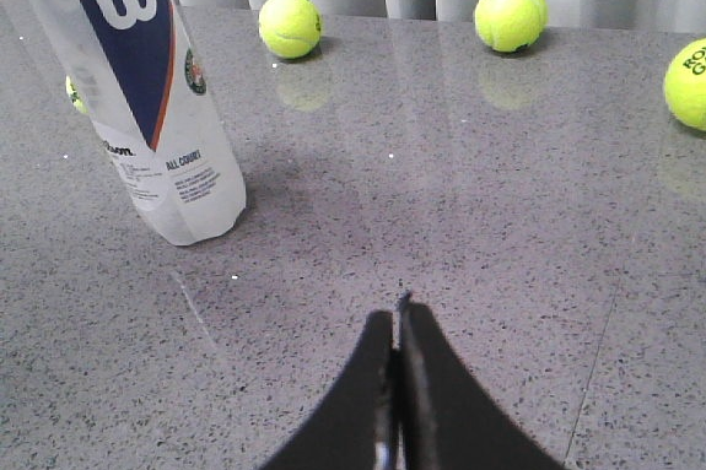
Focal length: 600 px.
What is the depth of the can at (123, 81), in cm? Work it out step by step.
Real span ≈ 7.1 cm
Opposite edges: (83, 102), (193, 45)
Apparent span = √((193 - 83)² + (102 - 45)²) = 124 px
Distance = focal length · real span / apparent span = 600 · 7.1 / 124 = 34.4 cm
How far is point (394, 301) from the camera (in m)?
0.360
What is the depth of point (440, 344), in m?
0.097
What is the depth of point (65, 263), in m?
0.434
